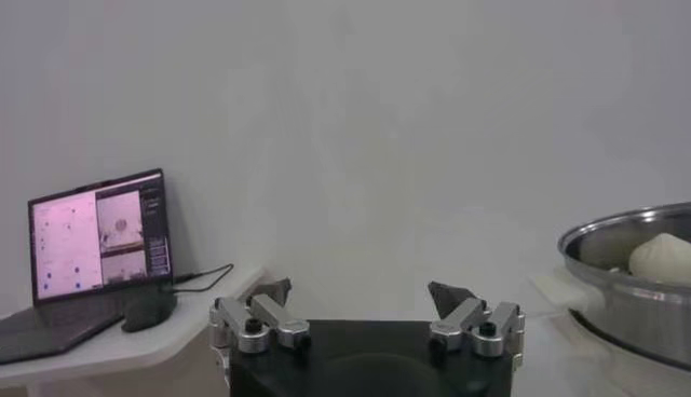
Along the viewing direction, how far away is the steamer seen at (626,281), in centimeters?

About 30.8 centimeters from the camera.

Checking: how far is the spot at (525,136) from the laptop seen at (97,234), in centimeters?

~92.6 centimeters

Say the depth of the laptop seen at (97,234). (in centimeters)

Roughly 79.4 centimeters from the viewpoint.

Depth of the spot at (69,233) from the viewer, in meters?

Its depth is about 0.813 meters.

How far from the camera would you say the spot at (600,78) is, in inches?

Approximately 24.6 inches.

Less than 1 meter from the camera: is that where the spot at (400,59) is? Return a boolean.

true

